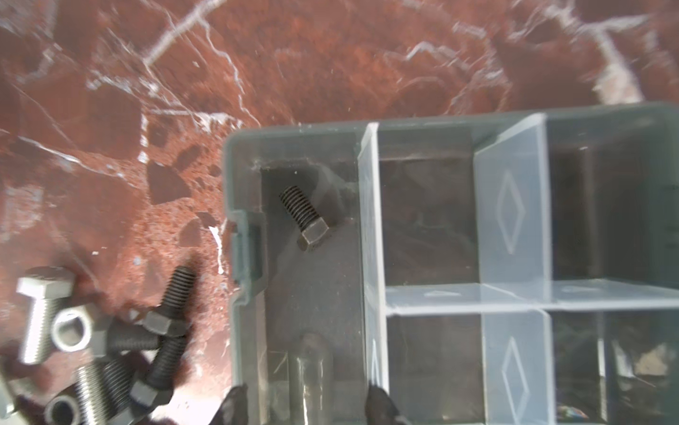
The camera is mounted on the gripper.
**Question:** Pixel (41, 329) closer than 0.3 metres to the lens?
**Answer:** Yes

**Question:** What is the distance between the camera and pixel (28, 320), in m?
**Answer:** 0.164 metres

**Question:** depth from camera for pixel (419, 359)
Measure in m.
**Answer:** 0.187 metres

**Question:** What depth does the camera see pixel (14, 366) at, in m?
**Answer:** 0.175 metres

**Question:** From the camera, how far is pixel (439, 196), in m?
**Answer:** 0.192 metres

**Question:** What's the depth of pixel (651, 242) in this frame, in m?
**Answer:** 0.165 metres

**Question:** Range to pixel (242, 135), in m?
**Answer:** 0.144 metres

